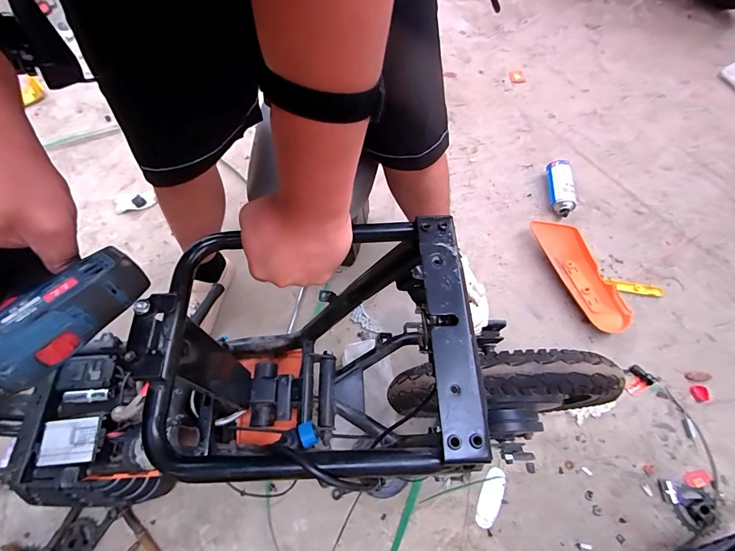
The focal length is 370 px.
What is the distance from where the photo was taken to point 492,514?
774mm

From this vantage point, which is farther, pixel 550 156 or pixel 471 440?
pixel 550 156

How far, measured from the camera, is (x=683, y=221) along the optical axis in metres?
1.079

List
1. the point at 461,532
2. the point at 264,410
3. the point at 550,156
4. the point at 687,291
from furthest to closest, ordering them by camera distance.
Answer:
1. the point at 550,156
2. the point at 687,291
3. the point at 461,532
4. the point at 264,410

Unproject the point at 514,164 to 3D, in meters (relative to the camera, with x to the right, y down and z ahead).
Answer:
(0.487, -0.366, 1.219)

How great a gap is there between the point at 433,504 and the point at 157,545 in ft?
1.929

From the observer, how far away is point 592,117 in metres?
1.247

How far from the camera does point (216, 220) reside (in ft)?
2.664

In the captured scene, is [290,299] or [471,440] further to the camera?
[290,299]

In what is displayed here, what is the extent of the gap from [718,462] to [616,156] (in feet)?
2.806

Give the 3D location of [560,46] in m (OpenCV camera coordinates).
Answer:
(0.723, -0.857, 1.381)

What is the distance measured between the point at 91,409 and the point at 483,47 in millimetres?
1669

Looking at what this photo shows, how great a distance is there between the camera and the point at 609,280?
101.1 centimetres

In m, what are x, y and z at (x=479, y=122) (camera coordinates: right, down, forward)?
(0.400, -0.542, 1.309)

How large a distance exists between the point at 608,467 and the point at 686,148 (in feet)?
3.369

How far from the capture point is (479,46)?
1.446 m

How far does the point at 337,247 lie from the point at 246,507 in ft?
2.412

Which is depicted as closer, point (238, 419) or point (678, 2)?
point (238, 419)

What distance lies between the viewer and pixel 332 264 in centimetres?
35.3

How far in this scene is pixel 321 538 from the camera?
76.7cm

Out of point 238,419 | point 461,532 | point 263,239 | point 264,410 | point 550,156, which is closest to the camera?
point 263,239

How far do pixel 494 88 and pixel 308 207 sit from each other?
132.0 cm

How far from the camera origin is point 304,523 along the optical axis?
2.590 ft
